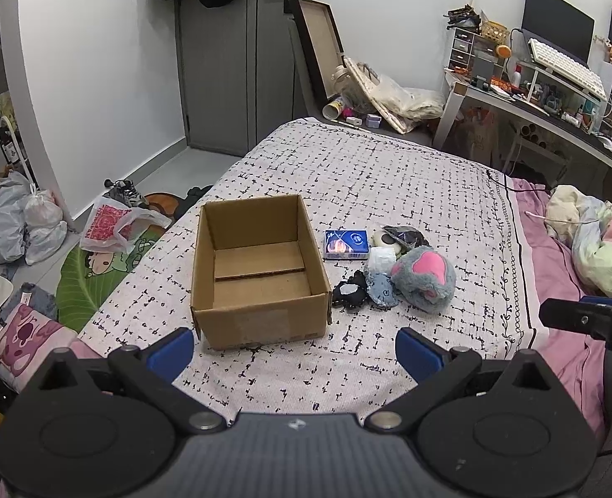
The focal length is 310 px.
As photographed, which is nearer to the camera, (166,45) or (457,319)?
(457,319)

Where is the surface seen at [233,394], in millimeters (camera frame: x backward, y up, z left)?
(-331, -173, 85)

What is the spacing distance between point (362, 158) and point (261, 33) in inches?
38.73

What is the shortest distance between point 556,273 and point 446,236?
0.935ft

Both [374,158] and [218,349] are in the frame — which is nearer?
[218,349]

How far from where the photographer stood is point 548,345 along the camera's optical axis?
37.9 centimetres

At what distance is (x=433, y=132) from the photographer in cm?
103.1

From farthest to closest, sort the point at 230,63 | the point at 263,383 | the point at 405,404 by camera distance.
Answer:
the point at 230,63 → the point at 263,383 → the point at 405,404

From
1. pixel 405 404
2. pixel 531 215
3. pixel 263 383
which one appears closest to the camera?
pixel 405 404

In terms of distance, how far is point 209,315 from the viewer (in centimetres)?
31.7

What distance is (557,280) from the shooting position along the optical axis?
1.593 ft

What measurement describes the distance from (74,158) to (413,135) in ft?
4.584

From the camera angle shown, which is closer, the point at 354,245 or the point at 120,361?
the point at 120,361

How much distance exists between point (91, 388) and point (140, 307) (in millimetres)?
393

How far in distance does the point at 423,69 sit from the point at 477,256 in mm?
982

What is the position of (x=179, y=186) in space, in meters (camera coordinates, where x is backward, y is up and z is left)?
(-1.484, 0.327, 0.649)

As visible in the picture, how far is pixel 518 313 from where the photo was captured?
1.421 ft

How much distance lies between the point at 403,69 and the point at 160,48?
4.038 ft

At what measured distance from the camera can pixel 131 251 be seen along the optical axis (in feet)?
3.540

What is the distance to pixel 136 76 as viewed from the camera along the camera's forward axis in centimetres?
119.6

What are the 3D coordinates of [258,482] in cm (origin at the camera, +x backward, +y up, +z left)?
(-4.2, -4.0, 0.8)

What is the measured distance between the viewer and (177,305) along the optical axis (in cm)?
41.7

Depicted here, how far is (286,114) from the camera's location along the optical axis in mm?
1475
